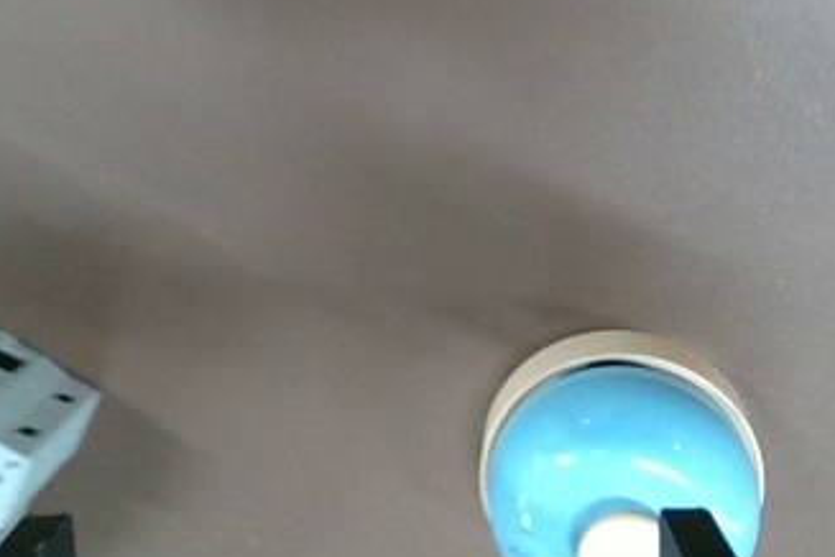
Centering the claw on the light blue domed bell at x=616, y=425 means moving it 0.050 metres right and 0.001 metres up.
Depth-wise, along the approach, the light blue domed bell at x=616, y=425 lies in front of the fingers by 0.043 metres.
